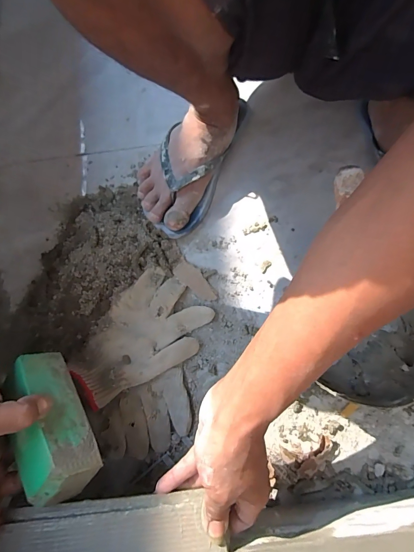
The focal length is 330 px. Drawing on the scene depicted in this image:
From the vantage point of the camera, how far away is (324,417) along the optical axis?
15.32 inches

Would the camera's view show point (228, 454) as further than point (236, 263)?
No

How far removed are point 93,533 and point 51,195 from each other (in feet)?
1.450

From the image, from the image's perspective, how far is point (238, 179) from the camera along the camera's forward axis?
1.665 ft

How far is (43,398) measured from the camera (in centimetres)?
28.0

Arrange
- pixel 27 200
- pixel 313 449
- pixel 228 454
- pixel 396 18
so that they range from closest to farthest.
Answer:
pixel 228 454, pixel 396 18, pixel 313 449, pixel 27 200

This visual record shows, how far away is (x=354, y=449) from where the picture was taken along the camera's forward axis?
376 millimetres

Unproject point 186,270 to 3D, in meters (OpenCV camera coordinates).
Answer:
(-0.028, -0.006, 0.456)

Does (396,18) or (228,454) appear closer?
(228,454)

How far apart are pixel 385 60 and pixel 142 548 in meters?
0.473

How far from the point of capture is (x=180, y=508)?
0.277 metres

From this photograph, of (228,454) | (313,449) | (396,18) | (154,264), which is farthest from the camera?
(154,264)

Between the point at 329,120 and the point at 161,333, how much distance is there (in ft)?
1.386

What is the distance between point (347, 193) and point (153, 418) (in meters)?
0.340

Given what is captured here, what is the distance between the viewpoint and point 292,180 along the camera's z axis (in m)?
0.499

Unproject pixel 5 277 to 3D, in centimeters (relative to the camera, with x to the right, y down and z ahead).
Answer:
(-28.6, 0.4, 47.7)

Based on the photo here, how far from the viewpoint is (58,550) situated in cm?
27.4

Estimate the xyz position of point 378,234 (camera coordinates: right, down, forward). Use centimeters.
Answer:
(10.2, -2.4, 19.3)

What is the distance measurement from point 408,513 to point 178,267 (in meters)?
0.372

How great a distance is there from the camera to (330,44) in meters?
0.313

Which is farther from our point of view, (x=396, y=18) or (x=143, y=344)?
(x=143, y=344)

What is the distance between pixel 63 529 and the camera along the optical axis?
0.280 metres

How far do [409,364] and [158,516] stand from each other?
1.073 feet
